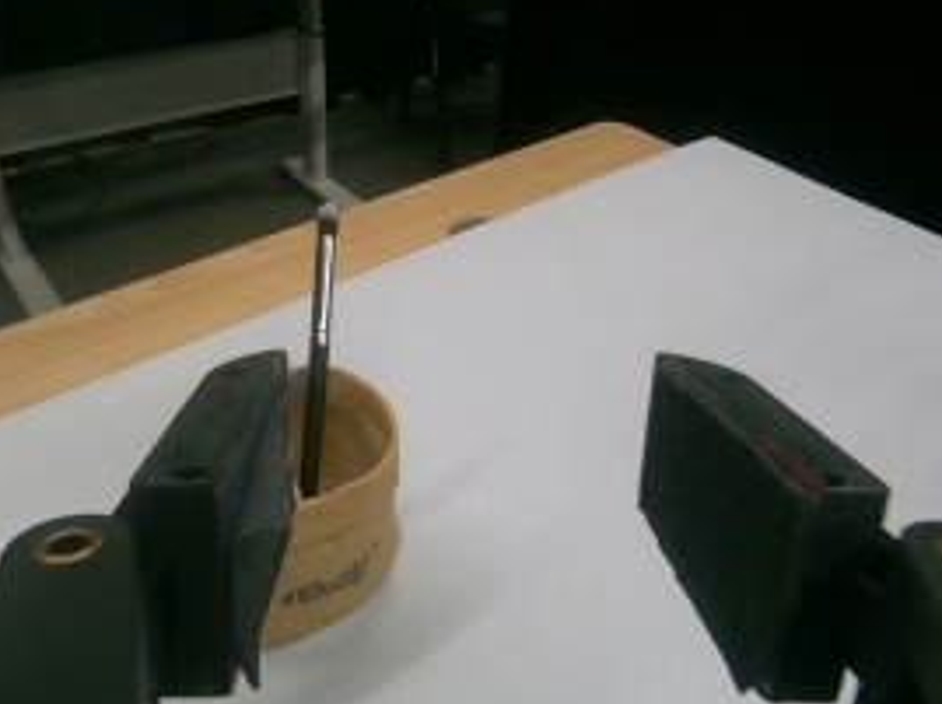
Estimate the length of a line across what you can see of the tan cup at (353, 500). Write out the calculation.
Physical size ~ 9.0 cm
Edge pixels: (320, 628), (381, 394)
Size in the image = sqrt((381 - 320)**2 + (628 - 394)**2) = 242 px
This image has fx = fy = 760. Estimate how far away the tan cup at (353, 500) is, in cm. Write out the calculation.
Depth = focal length * physical size / size in the image = 760 * 9.0 / 242 = 28.3 cm
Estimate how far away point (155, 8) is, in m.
1.566
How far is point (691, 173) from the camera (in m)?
0.596
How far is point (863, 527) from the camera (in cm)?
7.0
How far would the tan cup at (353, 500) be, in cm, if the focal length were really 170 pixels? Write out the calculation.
Depth = focal length * physical size / size in the image = 170 * 9.0 / 242 = 6.3 cm
